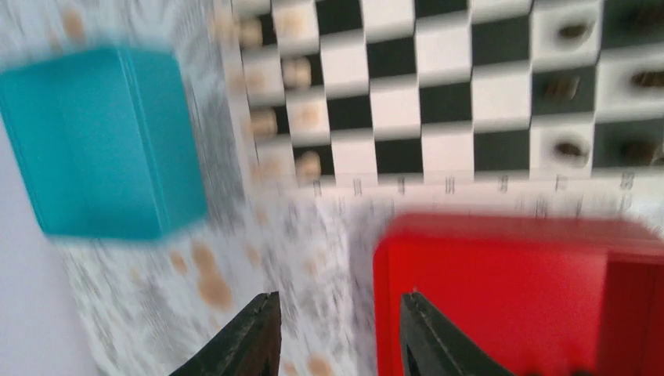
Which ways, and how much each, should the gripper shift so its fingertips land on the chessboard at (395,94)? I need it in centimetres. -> Right by 4.3 cm / up by 2.6 cm / forward by 19.3 cm.
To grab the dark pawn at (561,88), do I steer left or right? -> Right.
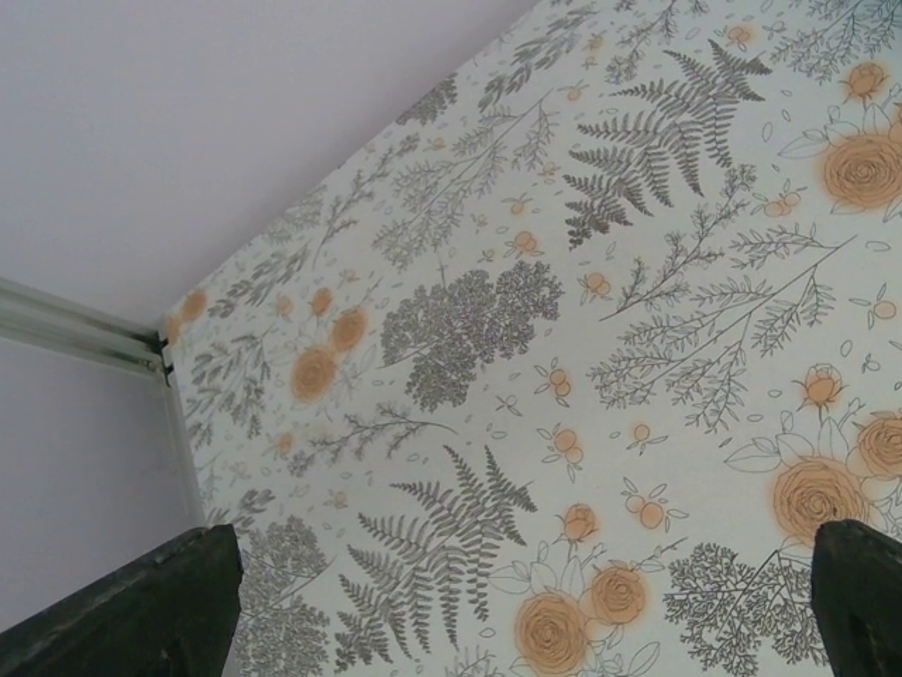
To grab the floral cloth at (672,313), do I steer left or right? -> Right.
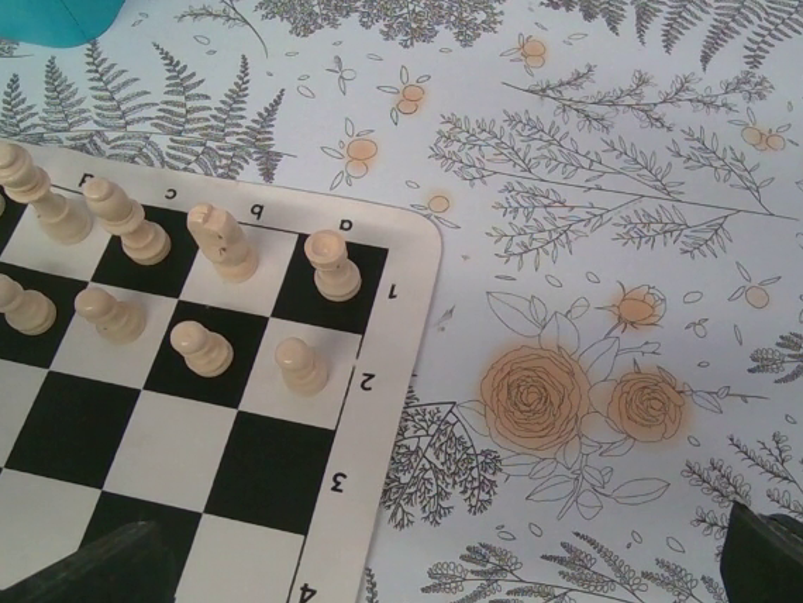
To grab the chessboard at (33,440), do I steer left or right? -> Left.
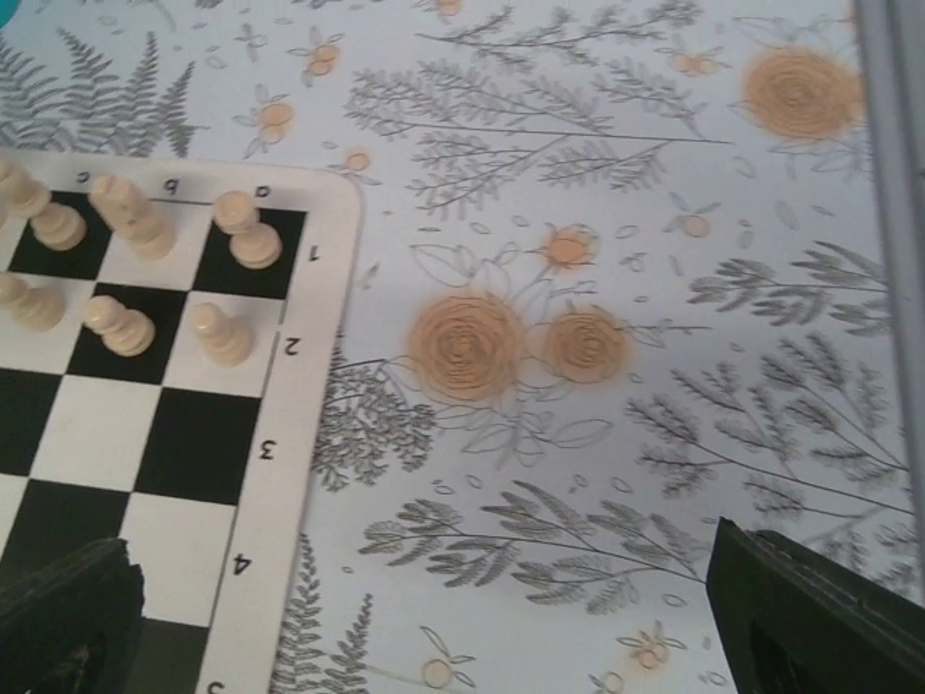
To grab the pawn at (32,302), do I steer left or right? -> Left.
